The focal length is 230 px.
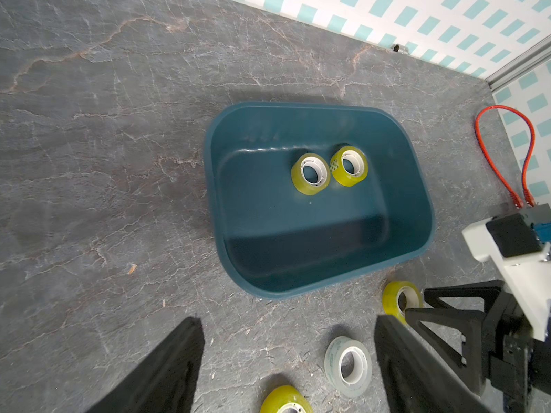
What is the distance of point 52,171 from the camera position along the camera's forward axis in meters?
0.208

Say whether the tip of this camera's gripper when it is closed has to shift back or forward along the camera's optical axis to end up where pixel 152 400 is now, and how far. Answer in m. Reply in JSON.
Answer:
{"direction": "back", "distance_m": 0.030}

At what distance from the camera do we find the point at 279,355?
23.2 cm

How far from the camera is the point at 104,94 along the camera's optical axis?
0.779 ft

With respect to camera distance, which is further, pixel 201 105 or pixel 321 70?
pixel 321 70

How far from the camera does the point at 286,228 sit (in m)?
0.264

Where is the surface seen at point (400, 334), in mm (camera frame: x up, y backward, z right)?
(-42, -79, 44)

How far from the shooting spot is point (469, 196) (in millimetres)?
398

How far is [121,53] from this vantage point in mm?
253

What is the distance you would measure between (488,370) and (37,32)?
1.667 ft

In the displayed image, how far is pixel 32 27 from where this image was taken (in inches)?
9.08

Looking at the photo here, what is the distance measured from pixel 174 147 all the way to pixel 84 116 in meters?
0.082

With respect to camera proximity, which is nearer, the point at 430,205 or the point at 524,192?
the point at 430,205

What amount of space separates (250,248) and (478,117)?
0.547 metres

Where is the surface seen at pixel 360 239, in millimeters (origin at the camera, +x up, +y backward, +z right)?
(-39, -293, 110)

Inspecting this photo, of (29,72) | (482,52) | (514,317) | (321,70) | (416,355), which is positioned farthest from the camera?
(482,52)

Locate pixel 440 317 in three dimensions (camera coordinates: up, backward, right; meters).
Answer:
(-0.106, -0.230, 0.168)

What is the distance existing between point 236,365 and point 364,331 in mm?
149

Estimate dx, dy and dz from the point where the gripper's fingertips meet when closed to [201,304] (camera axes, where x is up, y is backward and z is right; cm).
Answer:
(-3.7, -12.5, -7.3)

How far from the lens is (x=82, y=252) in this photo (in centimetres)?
20.2

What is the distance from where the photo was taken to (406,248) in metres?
0.265

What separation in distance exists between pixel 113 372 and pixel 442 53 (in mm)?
729

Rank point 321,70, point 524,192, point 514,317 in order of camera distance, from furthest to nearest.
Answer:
point 524,192, point 321,70, point 514,317

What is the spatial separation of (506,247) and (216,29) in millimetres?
389

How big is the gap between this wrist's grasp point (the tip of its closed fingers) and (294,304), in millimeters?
161

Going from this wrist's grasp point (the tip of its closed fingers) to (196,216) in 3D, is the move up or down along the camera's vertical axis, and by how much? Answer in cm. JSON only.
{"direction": "up", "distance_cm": 3.9}

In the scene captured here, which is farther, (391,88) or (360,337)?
(391,88)
